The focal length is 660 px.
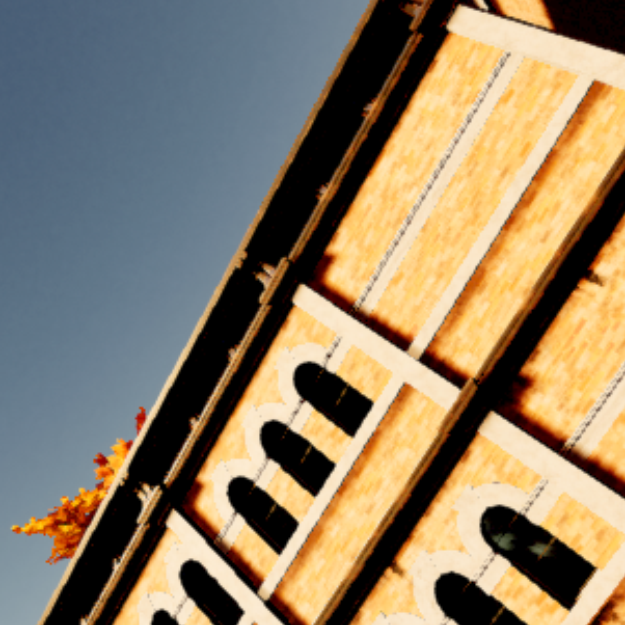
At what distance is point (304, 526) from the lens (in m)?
9.13

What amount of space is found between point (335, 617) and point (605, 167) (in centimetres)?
625

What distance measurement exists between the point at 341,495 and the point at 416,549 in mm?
1061

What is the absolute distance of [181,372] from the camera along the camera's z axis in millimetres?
9807

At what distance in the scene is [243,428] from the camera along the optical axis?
9.68 m

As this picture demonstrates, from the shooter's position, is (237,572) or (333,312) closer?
(333,312)

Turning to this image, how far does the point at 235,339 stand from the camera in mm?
9767

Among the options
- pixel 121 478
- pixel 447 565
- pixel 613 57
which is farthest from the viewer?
pixel 121 478

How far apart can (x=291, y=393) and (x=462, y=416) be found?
2.29m

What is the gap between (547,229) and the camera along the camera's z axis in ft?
26.4

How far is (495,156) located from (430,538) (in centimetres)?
459

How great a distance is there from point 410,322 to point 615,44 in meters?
5.34

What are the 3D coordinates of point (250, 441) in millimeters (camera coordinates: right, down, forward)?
(-942, 1798, 9610)

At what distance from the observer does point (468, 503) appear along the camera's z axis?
8314 mm

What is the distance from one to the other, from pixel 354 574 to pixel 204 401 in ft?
10.0

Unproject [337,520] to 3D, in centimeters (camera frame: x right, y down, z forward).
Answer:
(24, 264, 903)

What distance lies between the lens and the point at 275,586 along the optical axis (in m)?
9.29

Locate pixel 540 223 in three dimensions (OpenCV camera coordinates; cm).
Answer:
(250, -105, 808)

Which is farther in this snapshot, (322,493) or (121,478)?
(121,478)

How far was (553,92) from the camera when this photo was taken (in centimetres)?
805

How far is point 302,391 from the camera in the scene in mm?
9462

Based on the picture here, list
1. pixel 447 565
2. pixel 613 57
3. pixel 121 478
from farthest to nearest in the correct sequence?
pixel 121 478 → pixel 447 565 → pixel 613 57
